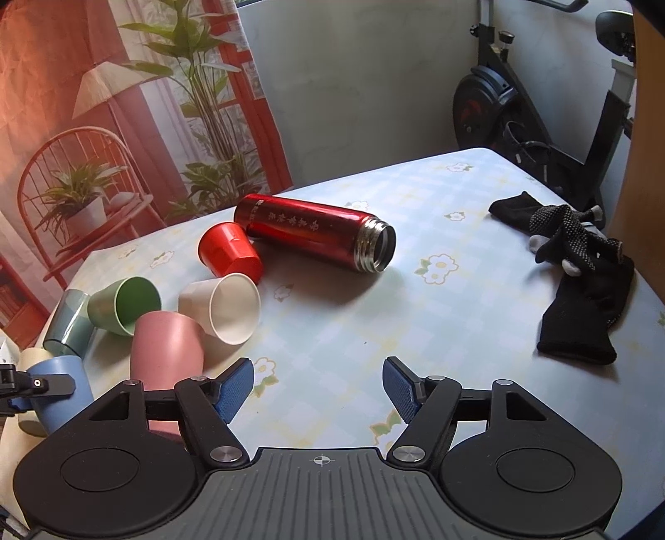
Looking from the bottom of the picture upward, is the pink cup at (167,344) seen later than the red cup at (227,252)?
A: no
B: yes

A

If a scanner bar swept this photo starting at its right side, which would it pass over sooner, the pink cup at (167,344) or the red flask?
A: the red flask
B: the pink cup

A

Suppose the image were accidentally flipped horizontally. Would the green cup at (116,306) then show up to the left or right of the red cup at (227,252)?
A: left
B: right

B

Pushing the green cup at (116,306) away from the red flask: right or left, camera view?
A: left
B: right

A

